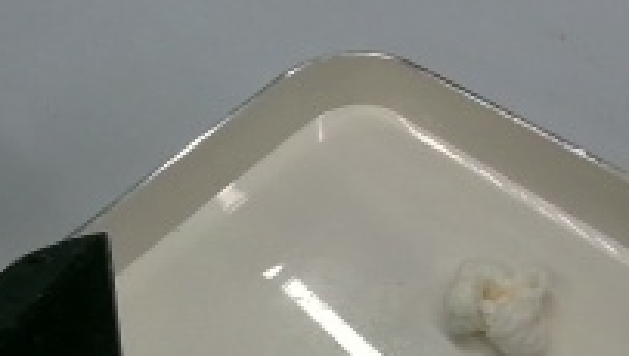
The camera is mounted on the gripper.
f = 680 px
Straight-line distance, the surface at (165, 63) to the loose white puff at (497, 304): 18cm.
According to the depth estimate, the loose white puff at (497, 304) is 16cm from the camera.
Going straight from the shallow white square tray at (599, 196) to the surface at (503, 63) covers 7cm.
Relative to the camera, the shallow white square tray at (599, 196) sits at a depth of 17cm.
